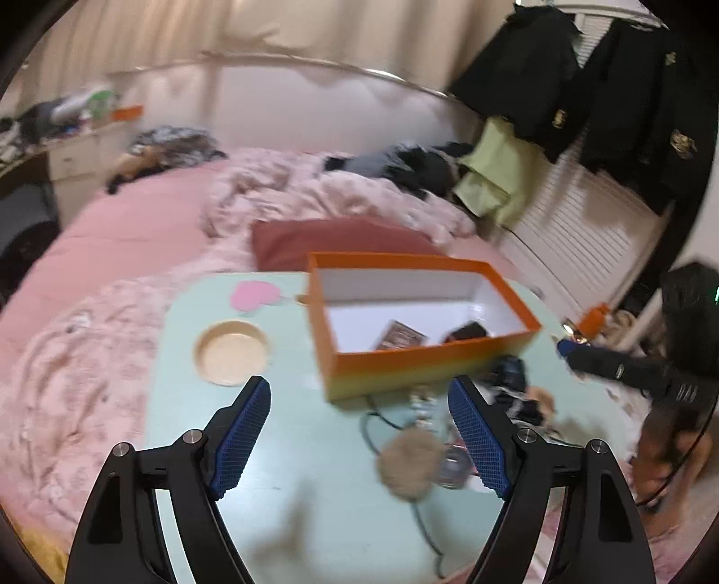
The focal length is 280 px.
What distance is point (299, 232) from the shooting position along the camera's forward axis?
416mm

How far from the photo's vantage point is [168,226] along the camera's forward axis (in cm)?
66.0

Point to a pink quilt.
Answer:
(67, 382)

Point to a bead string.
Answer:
(422, 406)

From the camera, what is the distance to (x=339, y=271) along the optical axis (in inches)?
11.48

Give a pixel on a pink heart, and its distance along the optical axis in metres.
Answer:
(253, 294), 0.302 metres

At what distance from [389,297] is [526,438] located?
0.278 meters

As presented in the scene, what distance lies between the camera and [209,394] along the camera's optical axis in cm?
21.0

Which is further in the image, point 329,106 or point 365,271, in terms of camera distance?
point 329,106

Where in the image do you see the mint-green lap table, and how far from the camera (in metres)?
(287, 449), 0.190 metres

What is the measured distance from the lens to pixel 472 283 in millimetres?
358

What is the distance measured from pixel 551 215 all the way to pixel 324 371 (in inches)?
42.55

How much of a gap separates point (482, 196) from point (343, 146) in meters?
0.728

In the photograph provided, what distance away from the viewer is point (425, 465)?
0.176 m

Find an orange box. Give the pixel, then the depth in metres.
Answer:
[431,375], 0.247 metres

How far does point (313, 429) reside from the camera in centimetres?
20.7

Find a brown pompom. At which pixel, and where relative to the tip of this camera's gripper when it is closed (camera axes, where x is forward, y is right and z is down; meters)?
[406,465], offset (0.049, 0.036, 0.083)

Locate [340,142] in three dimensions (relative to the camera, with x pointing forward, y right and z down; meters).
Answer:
(1.230, -0.096, -0.831)

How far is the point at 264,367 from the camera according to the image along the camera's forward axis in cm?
24.5

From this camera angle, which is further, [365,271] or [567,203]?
[567,203]

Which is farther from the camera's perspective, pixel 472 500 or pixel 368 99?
pixel 368 99

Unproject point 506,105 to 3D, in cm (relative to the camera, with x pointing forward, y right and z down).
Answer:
(75.0, 57.0, -77.8)

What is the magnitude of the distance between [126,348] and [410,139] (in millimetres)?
1483
